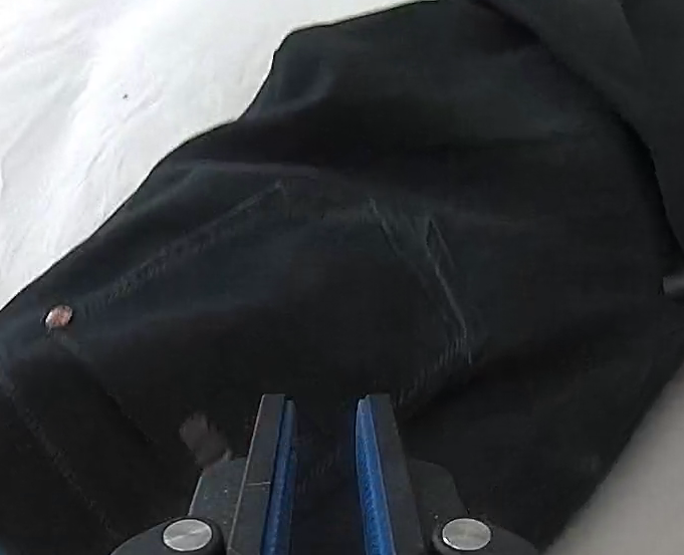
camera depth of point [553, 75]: 34.3 cm.
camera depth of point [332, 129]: 30.8 cm.
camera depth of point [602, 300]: 24.9 cm.
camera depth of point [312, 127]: 30.8 cm.
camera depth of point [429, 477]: 9.6 cm.
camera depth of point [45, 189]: 34.3 cm.
